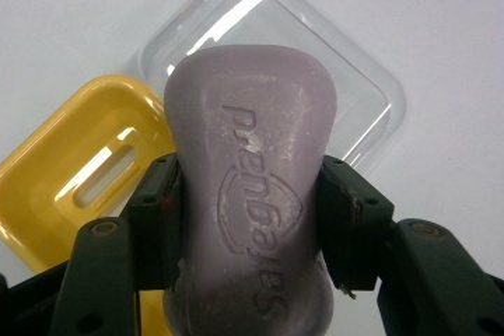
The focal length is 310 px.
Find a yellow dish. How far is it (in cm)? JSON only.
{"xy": [65, 181], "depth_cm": 15.8}
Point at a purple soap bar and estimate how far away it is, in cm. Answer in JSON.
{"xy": [249, 94], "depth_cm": 7.3}
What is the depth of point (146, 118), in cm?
15.1
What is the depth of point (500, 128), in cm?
17.5
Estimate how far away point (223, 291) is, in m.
0.07
